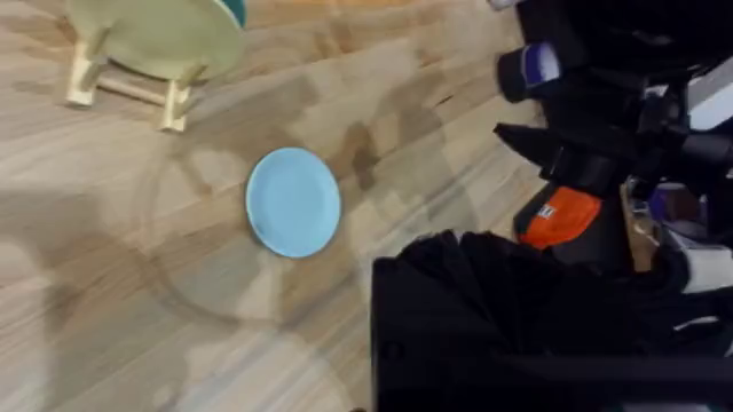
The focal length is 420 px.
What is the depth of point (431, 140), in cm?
61.5
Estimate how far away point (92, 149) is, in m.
0.321
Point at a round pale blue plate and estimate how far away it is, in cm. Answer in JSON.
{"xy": [293, 199], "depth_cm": 43.7}
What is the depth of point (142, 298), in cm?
33.4
